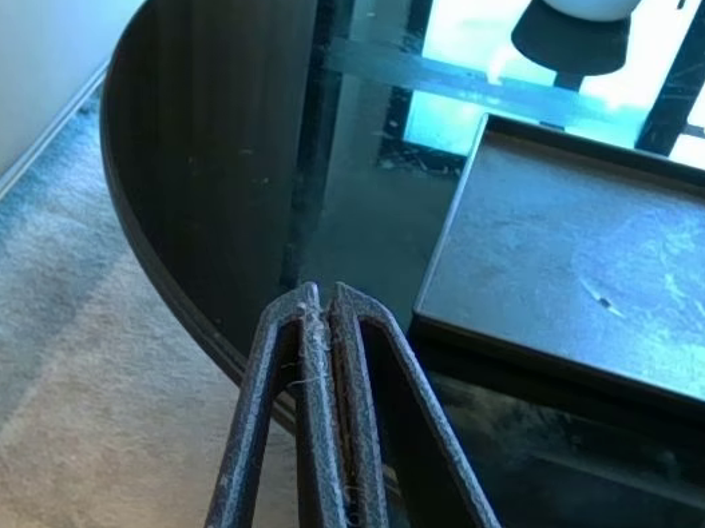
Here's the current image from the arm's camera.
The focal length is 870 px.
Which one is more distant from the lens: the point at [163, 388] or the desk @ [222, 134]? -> point at [163, 388]
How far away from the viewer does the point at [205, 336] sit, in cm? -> 51.2
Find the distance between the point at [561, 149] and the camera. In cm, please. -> 68.5
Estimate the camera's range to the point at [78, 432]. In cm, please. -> 95.1
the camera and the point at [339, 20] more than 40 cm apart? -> Yes.
